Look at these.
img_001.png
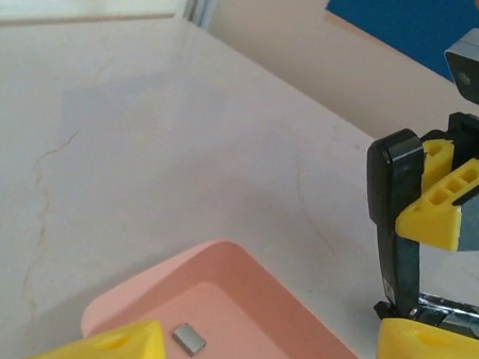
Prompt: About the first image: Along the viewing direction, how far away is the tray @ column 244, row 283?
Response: The depth of the tray @ column 244, row 283 is 31.5 cm.

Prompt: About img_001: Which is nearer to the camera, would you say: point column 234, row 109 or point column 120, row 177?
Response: Of point column 234, row 109 and point column 120, row 177, the one in front from the camera's view is point column 120, row 177.

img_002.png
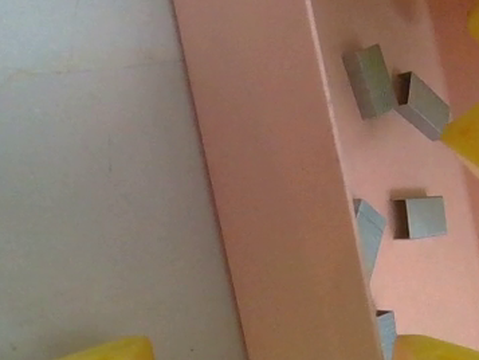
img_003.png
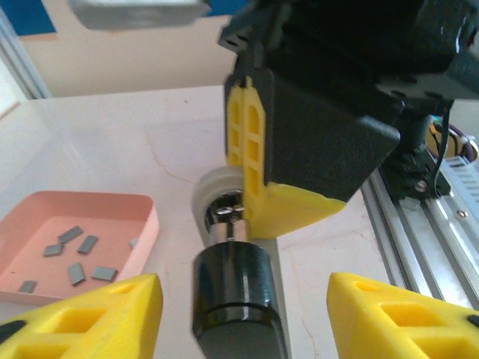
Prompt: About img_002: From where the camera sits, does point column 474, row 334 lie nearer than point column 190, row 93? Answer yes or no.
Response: No.

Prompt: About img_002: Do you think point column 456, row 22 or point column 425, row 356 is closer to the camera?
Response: Depth-wise, of point column 456, row 22 and point column 425, row 356, the nearer is point column 425, row 356.

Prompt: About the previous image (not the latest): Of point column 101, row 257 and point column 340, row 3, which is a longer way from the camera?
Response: In terms of distance to the camera, between point column 101, row 257 and point column 340, row 3 the larger belongs to point column 340, row 3.

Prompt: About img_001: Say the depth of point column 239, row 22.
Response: In camera coordinates, point column 239, row 22 has a depth of 80.5 cm.

